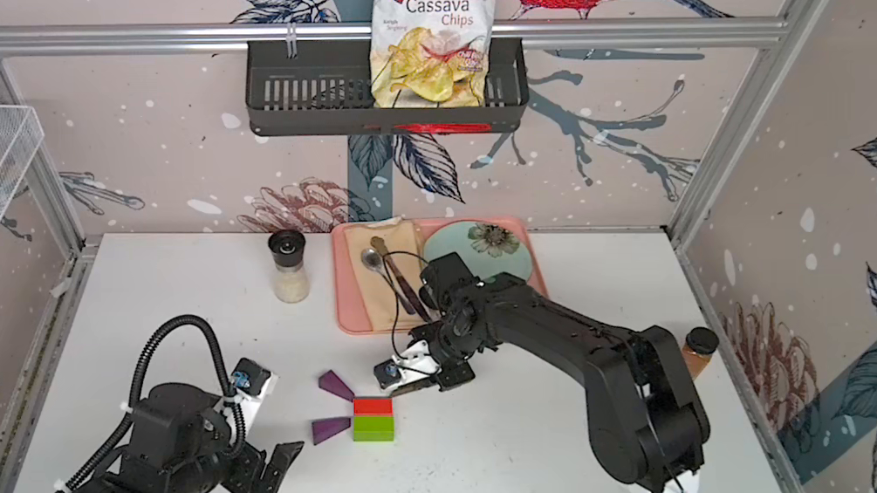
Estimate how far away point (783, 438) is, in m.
1.000
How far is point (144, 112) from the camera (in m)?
1.064
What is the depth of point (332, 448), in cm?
95.7
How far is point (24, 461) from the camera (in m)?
0.954
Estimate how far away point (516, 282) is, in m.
0.778
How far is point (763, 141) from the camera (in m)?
1.031
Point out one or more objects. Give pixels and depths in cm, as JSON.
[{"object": "green rectangular block", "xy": [366, 428], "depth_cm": 96.0}, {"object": "iridescent butter knife", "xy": [378, 242], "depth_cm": 120.9}, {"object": "brown spice bottle black cap", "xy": [699, 340], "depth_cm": 95.4}, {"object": "silver teaspoon", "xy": [371, 259], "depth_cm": 116.1}, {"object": "beige cloth napkin", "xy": [384, 308], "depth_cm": 110.7}, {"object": "glass salt grinder black cap", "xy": [286, 245], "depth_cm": 105.7}]
